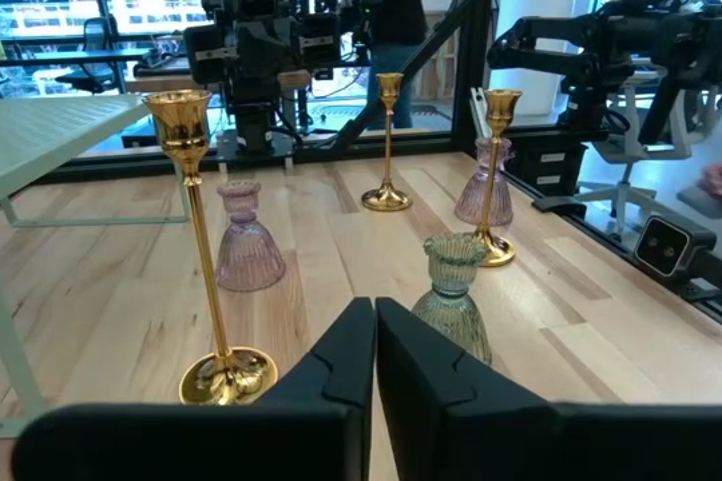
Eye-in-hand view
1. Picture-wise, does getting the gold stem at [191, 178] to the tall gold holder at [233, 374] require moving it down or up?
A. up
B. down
B.
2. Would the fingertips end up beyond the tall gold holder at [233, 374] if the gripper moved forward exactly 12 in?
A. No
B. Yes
B.
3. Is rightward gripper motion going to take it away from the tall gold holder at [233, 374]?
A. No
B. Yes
B.
